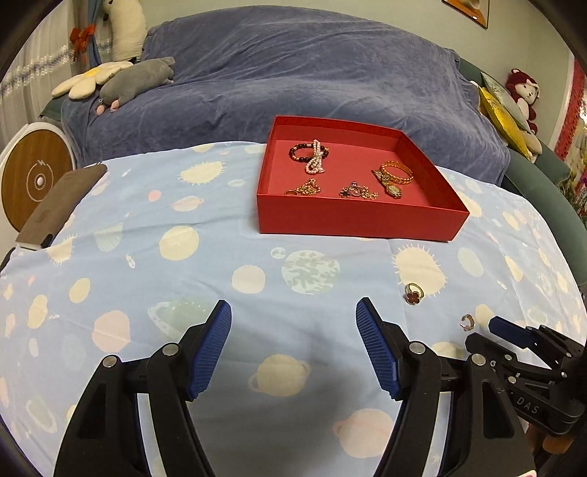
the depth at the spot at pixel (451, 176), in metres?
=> 0.375 metres
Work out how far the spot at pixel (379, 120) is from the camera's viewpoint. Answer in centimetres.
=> 68.9 centimetres
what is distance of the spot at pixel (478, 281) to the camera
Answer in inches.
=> 8.2 inches
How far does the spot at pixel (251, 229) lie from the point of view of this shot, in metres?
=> 0.233 metres
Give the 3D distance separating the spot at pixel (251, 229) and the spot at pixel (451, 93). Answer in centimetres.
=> 143.5 centimetres
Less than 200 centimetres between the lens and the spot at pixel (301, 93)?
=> yes
